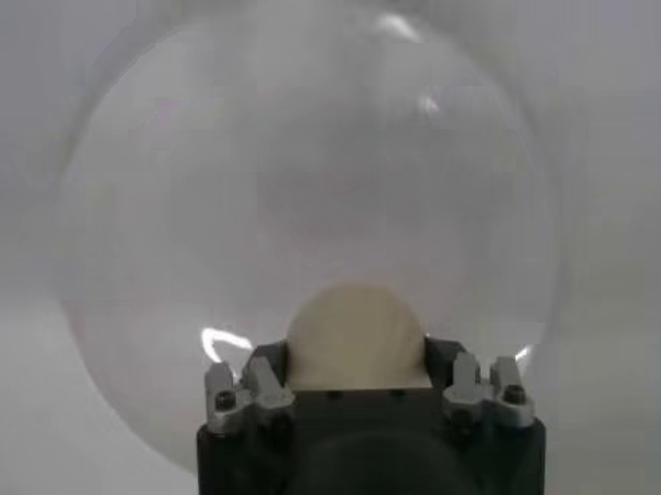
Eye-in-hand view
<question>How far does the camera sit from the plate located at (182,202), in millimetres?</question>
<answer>About 294 millimetres.</answer>
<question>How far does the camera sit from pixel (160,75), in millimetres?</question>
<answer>About 280 millimetres.</answer>
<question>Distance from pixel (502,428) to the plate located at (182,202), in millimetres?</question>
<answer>About 233 millimetres.</answer>
